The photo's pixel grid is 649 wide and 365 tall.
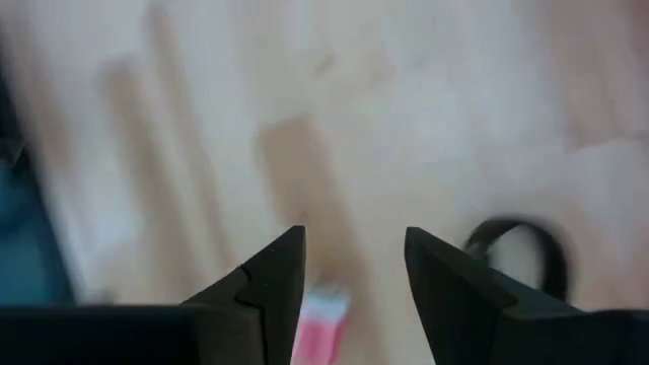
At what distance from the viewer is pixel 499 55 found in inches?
7.46

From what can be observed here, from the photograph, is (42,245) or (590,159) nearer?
(590,159)

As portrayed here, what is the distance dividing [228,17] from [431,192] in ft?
0.54

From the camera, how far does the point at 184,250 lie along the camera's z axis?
20.9 cm

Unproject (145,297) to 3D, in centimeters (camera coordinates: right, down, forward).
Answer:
(-11.6, 7.4, 21.3)

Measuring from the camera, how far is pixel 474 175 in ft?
0.63

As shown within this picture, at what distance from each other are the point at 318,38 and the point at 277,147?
7.1 centimetres

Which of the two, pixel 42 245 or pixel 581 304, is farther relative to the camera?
pixel 42 245

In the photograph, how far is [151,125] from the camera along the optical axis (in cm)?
20.9

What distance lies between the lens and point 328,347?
17.3cm

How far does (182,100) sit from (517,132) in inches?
8.05

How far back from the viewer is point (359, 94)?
197 mm

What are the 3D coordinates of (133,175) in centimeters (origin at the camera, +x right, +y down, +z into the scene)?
(-12.3, -0.5, 21.1)

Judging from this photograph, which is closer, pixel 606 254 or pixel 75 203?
pixel 606 254

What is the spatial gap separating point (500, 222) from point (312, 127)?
11.9 centimetres

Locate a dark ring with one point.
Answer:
(512, 252)

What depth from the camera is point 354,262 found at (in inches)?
7.86

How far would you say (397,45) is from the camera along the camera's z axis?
7.67 inches
